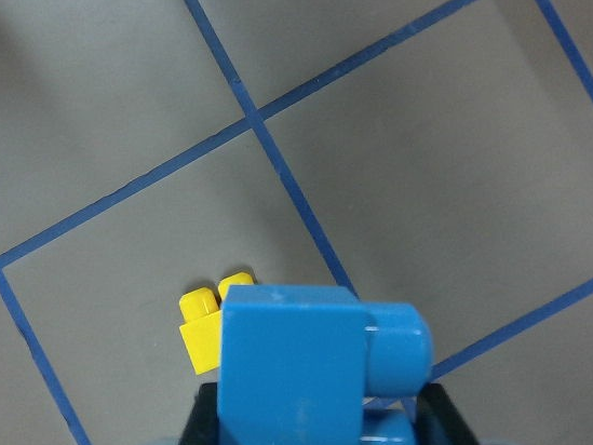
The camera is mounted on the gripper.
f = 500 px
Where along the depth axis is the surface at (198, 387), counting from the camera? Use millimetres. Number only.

393

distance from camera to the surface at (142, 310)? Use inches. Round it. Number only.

16

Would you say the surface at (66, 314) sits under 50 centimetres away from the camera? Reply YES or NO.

YES.

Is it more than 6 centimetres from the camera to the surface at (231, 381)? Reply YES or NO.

YES.

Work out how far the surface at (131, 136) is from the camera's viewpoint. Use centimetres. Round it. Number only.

40

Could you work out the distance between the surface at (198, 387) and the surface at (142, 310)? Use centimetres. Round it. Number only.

8

